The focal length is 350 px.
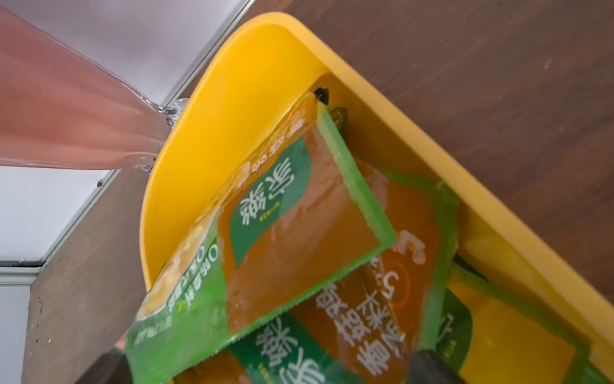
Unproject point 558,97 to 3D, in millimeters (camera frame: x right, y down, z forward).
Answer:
(100, -36, 155)

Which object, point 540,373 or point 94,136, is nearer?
point 540,373

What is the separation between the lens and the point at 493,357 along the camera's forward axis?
123 mm

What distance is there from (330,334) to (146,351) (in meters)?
0.07

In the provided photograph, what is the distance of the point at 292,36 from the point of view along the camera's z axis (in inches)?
7.39

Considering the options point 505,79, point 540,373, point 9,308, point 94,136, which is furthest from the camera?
point 9,308

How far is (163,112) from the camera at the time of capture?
29.7 centimetres

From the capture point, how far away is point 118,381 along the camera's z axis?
89 millimetres

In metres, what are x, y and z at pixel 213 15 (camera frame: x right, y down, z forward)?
(-0.097, -0.170, 0.335)

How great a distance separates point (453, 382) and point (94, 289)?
0.45 meters

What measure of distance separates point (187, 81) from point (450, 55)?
284mm

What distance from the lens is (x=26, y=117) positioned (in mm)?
195

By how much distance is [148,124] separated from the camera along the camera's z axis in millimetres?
277

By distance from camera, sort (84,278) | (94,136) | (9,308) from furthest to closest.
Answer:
1. (9,308)
2. (84,278)
3. (94,136)

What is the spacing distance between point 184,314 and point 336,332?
0.06 meters

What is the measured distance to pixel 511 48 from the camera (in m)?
0.17

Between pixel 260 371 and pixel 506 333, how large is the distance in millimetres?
81

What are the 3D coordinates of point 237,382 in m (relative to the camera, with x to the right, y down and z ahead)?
(-0.025, 0.061, 0.123)

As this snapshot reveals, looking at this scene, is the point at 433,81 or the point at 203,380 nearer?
the point at 203,380

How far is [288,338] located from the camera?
0.12 meters

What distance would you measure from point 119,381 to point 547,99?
0.18 meters

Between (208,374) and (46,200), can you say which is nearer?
(208,374)

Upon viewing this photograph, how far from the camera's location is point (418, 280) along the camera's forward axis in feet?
0.41
